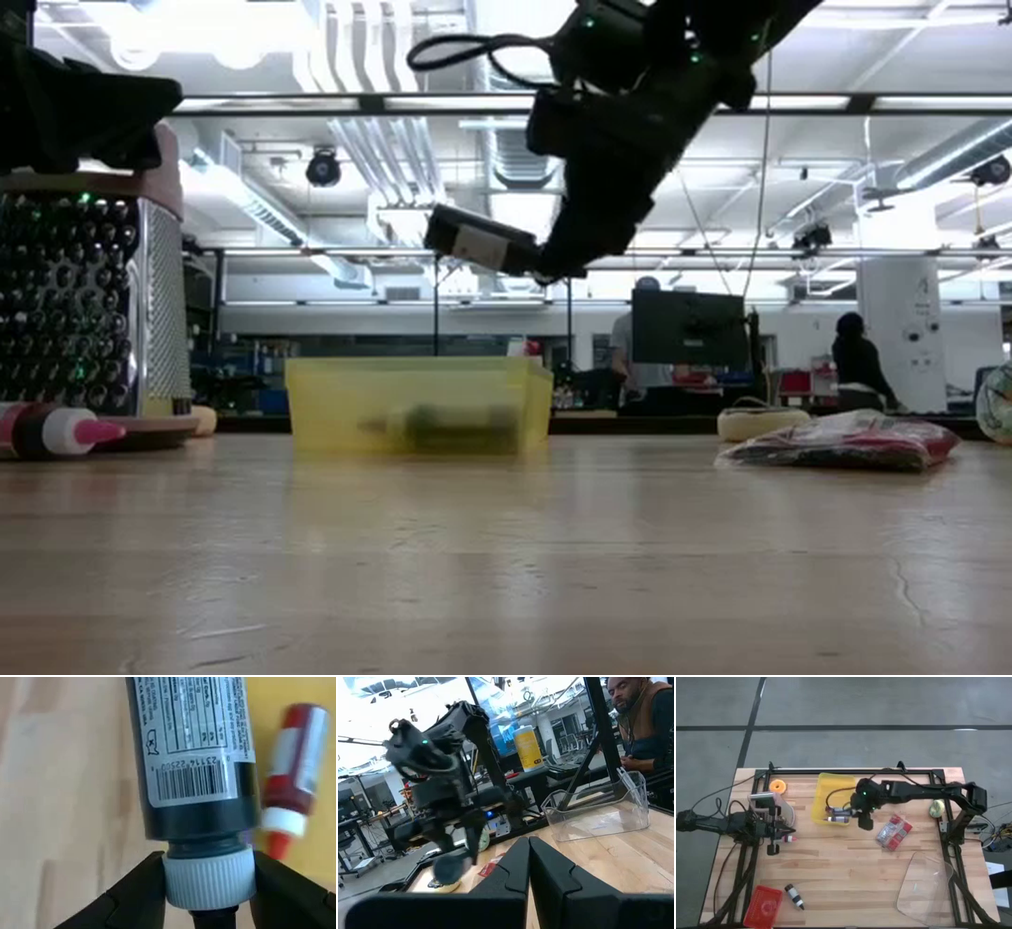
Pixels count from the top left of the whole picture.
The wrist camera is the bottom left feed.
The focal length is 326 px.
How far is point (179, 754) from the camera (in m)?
0.08
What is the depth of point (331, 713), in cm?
26.7
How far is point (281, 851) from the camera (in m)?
0.23
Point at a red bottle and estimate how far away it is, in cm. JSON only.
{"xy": [294, 776], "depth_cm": 21.7}
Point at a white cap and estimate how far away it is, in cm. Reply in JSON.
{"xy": [210, 881], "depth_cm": 8.4}
